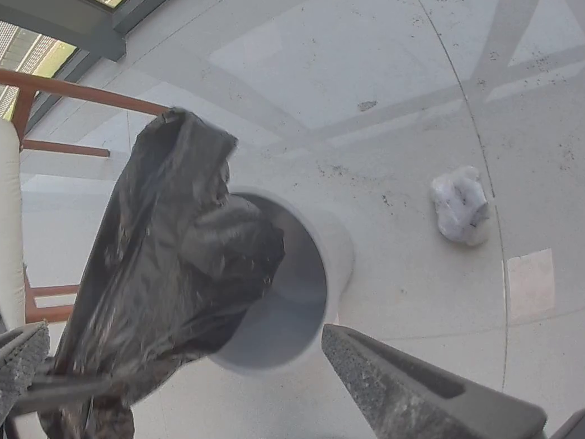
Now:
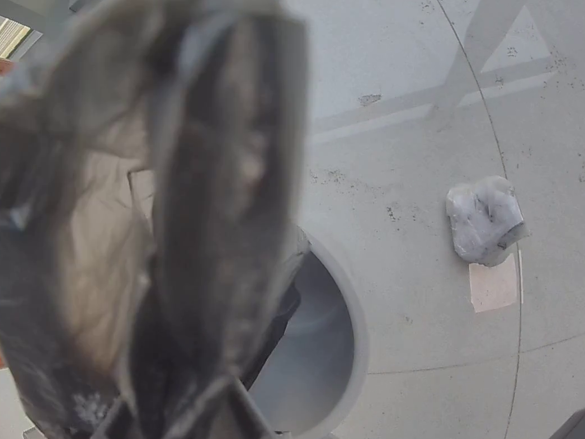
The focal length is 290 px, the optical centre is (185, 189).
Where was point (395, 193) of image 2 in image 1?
[388, 183]
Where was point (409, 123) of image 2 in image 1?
[400, 125]
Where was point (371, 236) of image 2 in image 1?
[368, 220]
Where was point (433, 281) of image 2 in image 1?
[422, 258]
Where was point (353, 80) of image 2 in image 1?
[353, 89]
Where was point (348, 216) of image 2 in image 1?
[349, 203]
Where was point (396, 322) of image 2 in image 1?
[392, 294]
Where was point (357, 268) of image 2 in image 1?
[357, 246]
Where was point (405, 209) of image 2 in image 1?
[397, 197]
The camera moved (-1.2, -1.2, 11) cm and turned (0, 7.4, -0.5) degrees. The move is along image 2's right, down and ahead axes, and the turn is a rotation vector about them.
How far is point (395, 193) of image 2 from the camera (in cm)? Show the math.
In image 1: (388, 183)
Lens distortion: too large to triangulate
Estimated depth ≈ 34.4 cm
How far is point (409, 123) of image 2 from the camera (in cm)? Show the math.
In image 1: (400, 125)
Lens distortion: too large to triangulate
Estimated depth ≈ 33.5 cm
